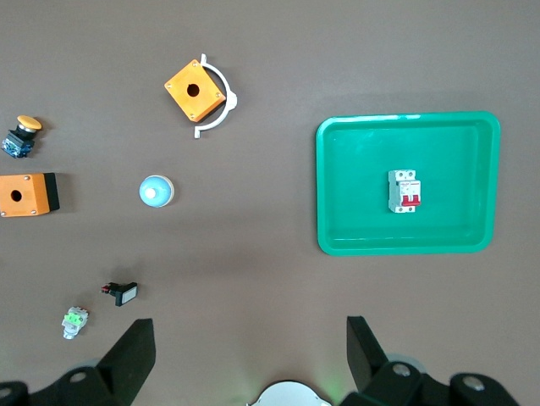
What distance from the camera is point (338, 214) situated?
2.139 feet

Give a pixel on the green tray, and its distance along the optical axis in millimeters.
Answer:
(355,228), 654 millimeters

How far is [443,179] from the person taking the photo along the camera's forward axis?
0.629m

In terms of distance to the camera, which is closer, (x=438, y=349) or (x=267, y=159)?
(x=267, y=159)

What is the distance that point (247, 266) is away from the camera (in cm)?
67.7

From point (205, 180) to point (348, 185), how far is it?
0.282 m

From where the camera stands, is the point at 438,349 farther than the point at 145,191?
Yes

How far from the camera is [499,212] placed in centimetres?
63.4

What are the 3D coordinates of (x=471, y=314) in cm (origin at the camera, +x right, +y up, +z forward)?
(41.9, -23.2, 67.1)

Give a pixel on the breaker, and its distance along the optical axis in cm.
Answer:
(404, 191), 57.4 cm

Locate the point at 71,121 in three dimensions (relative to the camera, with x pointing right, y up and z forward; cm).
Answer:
(-39.3, 16.1, 64.5)

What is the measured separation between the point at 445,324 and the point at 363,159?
38.8 cm

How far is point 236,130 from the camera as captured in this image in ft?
2.078

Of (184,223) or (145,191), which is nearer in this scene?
(145,191)

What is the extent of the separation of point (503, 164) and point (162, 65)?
0.678 meters

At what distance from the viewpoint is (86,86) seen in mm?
633

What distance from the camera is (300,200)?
650 millimetres

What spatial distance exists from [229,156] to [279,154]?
98 mm

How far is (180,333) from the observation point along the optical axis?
0.709m
